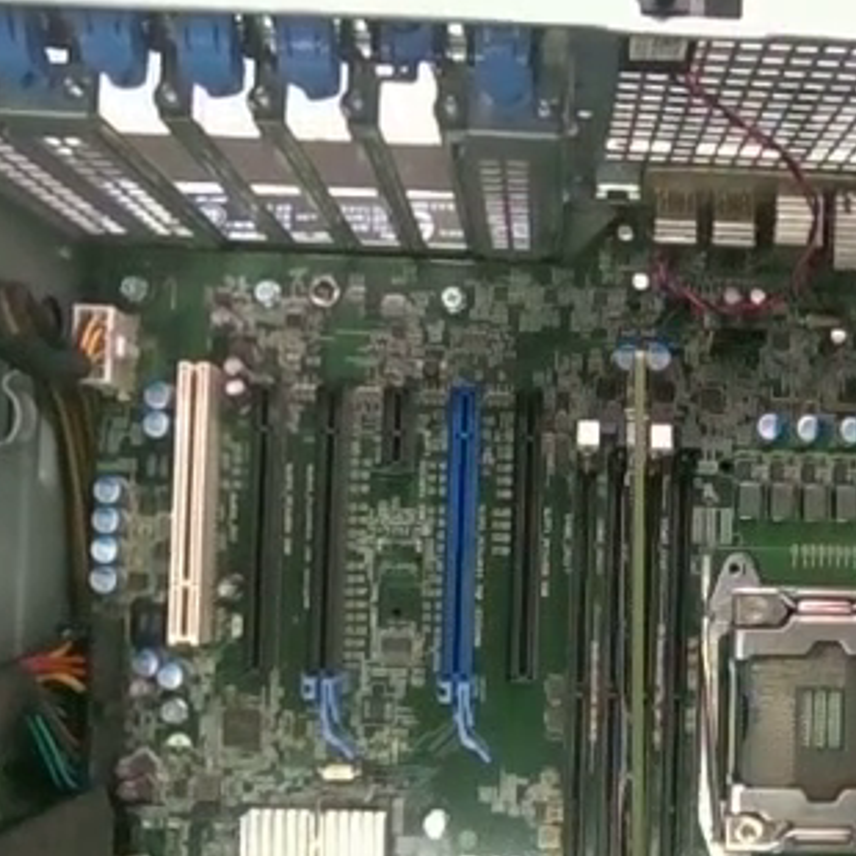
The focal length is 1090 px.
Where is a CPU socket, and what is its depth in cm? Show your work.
Pixel: (821, 675)
Edge pixels: (824, 589), (824, 851)
Size in the image = 851 − 589 = 262 px
Physical size ≈ 8.3 cm
Depth = focal length × physical size / size in the image = 1090 × 8.3 / 262 = 34.5 cm
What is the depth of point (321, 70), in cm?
22.6
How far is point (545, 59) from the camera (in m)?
0.237
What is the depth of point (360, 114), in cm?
23.8
